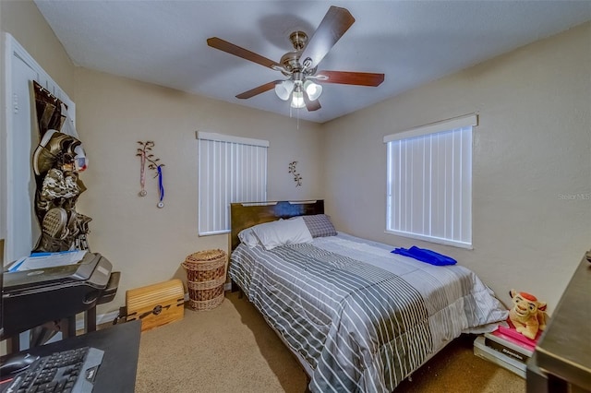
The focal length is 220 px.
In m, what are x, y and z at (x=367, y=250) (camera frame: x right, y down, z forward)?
(0.78, 0.58, 2.33)

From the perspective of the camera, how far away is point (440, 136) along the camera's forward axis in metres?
2.27

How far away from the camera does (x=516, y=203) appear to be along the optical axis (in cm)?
180

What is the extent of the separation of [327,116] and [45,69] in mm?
2923

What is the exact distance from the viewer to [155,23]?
151 centimetres

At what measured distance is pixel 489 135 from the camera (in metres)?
1.92

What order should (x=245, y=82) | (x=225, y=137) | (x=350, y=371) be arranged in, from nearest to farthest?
(x=350, y=371) → (x=245, y=82) → (x=225, y=137)

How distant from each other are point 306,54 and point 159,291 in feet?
8.00

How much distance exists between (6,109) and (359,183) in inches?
122

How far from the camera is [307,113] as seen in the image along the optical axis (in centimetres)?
329

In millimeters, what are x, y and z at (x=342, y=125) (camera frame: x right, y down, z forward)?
(720, -1091, 3357)

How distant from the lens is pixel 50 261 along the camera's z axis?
1.01 meters

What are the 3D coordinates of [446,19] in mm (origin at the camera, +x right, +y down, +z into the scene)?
(1016, -1190, 1464)

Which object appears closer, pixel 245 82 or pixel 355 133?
pixel 245 82

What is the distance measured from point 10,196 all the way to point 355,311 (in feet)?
6.27

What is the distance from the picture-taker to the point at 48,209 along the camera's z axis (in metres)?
1.34

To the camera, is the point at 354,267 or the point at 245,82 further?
the point at 245,82

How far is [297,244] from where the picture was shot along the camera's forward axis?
262 cm

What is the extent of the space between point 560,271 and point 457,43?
1.89 meters

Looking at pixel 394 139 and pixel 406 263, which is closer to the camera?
pixel 406 263

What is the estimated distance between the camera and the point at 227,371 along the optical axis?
159cm

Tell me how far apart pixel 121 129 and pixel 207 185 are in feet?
3.29

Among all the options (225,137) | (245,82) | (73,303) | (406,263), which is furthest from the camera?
(225,137)
